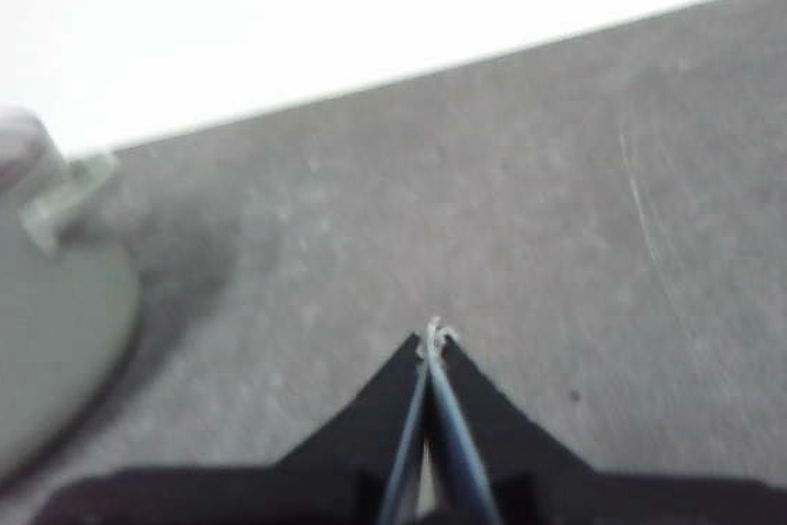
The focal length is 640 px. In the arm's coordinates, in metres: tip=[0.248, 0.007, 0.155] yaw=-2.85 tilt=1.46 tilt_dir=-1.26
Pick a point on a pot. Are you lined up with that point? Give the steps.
Pot: pixel (33, 312)
Where the gripper would land if lowered vertically: below the image
Error right in the image ≈ -0.224 m
Error up in the image ≈ 0.165 m
Image right, in the arm's axes = (cos(yaw), sin(yaw)) = (cos(-2.85), sin(-2.85)) = (-0.958, -0.287)
Image up, in the arm's axes = (-sin(yaw), cos(yaw)) = (0.287, -0.958)
Move = error right · image right + error up · image up = -0.224 · (-0.958, -0.287) + 0.165 · (0.287, -0.958) = (0.262, -0.094) m
Target = tip + move = (0.248, 0.007) + (0.262, -0.094) = (0.510, -0.087) m
Length of the move = √(0.262² + (-0.094)²) = 0.278 m
Lined up (within 0.02 m)? 0.278 ≥ 0.02, so no
